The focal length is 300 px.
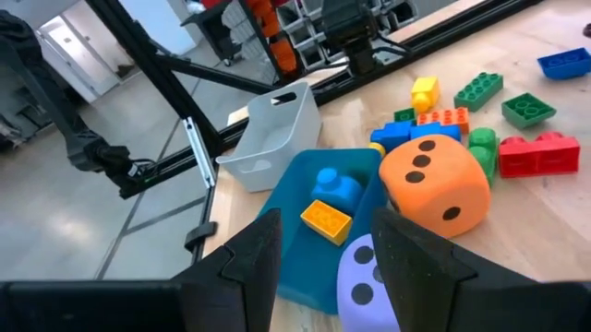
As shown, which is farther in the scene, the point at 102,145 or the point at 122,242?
the point at 122,242

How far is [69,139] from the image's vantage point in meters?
0.62

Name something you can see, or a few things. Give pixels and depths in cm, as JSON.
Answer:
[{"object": "yellow-orange brick", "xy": [325, 219], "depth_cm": 34.8}, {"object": "blue brick", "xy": [334, 184], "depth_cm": 35.3}]

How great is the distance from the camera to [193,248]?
487mm

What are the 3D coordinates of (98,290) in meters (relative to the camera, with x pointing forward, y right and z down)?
(0.034, -0.023, 0.014)

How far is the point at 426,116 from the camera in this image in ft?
1.38

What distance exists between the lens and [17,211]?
3834 mm

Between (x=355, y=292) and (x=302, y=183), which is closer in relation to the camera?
(x=355, y=292)

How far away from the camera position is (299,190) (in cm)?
40.6

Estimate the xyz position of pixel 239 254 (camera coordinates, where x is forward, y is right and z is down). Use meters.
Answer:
(0.068, -0.013, 0.020)

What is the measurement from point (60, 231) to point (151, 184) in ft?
9.81

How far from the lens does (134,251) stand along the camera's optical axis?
2090 millimetres

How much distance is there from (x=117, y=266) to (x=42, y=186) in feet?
10.33

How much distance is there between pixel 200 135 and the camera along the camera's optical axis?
24.86 inches

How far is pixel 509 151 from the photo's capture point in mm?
306

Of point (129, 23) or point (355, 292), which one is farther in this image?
point (129, 23)

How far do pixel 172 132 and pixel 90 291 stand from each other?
3582 millimetres

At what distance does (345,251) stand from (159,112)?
434.0 cm
